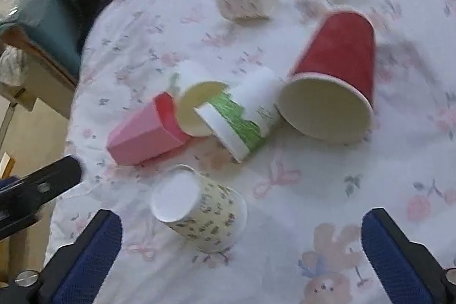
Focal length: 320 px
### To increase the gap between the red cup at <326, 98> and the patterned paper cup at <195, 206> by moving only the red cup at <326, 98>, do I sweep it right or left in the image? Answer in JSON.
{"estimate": "right"}

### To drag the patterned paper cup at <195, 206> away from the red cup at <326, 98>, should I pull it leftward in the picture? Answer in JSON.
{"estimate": "yes"}

